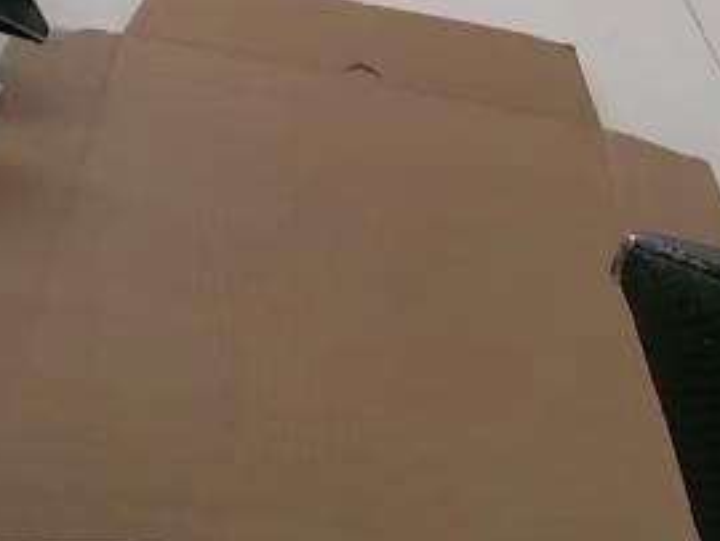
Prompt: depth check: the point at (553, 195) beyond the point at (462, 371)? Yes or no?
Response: yes

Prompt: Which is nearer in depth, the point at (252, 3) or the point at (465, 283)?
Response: the point at (465, 283)

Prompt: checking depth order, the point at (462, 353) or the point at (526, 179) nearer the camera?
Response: the point at (462, 353)

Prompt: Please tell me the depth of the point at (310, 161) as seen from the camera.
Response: 0.348 metres

